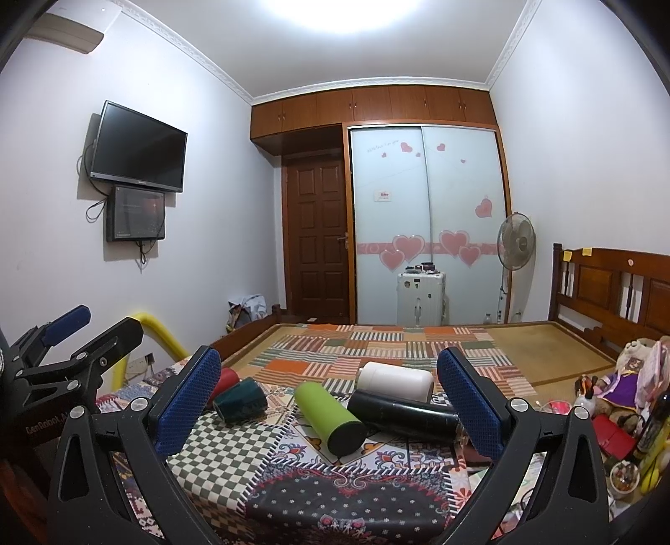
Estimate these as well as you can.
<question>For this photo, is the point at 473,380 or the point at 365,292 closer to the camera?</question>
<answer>the point at 473,380</answer>
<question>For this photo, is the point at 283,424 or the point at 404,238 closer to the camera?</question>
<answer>the point at 283,424</answer>
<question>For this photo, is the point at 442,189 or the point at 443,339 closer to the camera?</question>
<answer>the point at 443,339</answer>
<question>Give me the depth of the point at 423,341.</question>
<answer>1.25 m</answer>
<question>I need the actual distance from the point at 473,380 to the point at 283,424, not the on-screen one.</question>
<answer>0.42 m</answer>
